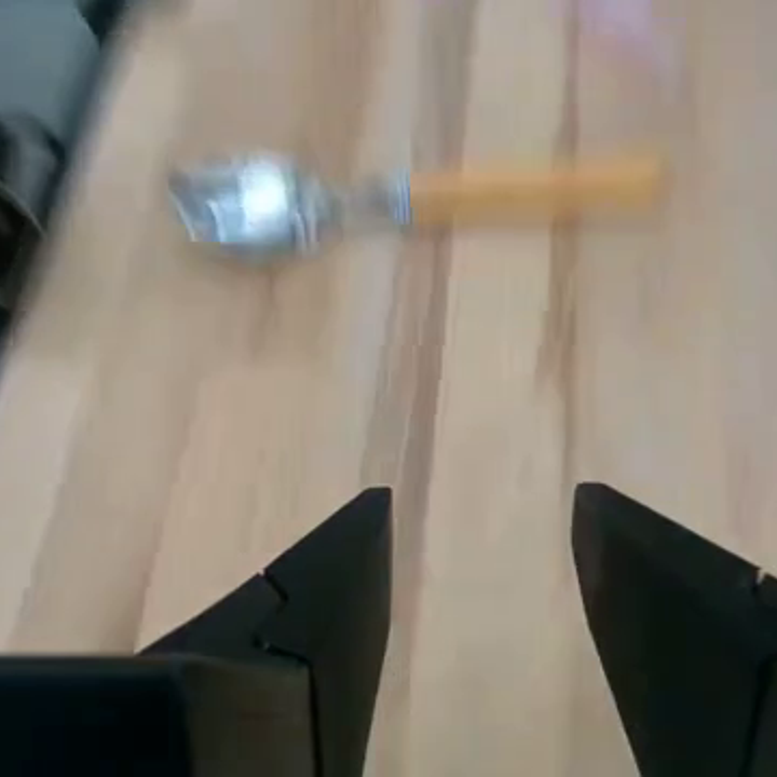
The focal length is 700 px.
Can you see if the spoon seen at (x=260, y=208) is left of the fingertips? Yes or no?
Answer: yes
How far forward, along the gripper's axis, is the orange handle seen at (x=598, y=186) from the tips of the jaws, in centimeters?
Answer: 18.0 centimeters
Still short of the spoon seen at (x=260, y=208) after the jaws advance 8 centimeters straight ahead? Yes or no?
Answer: yes
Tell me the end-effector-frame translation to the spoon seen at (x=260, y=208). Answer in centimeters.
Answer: 7.1 centimeters to the left, 2.7 centimeters up, 18.3 centimeters forward
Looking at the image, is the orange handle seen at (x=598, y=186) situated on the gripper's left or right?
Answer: right
